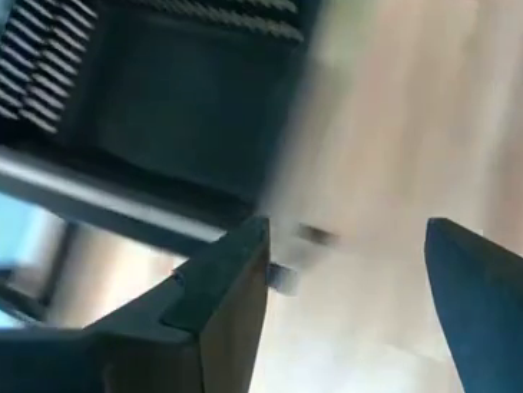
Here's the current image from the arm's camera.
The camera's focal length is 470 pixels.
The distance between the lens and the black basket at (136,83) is 411 mm.
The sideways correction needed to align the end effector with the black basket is 169 mm to the left.
